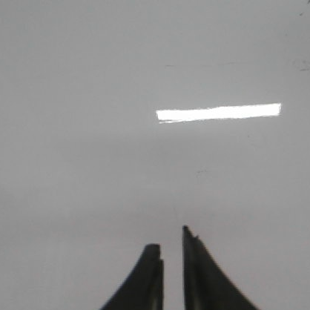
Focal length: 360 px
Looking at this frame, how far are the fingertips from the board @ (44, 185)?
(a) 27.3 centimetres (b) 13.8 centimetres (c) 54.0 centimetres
(a) 27.3 centimetres
